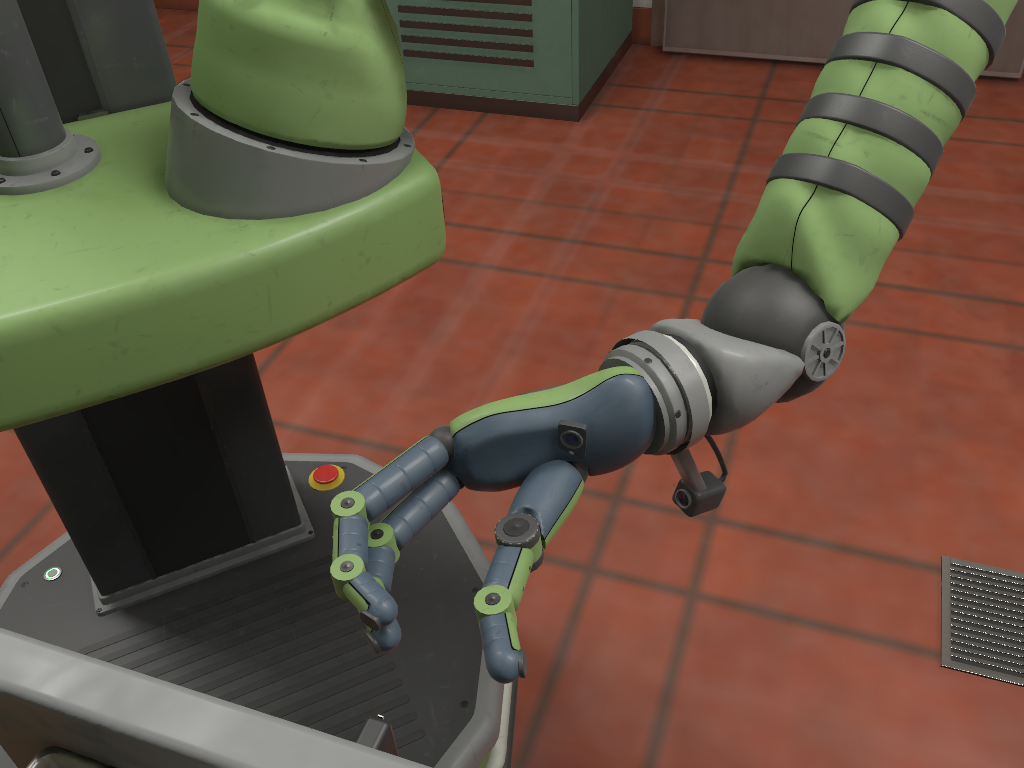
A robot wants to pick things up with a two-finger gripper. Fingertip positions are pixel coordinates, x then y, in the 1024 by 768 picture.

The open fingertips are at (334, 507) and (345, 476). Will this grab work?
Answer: No

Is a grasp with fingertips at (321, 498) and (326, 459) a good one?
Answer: Yes

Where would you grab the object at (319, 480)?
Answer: [[300, 482], [351, 474]]

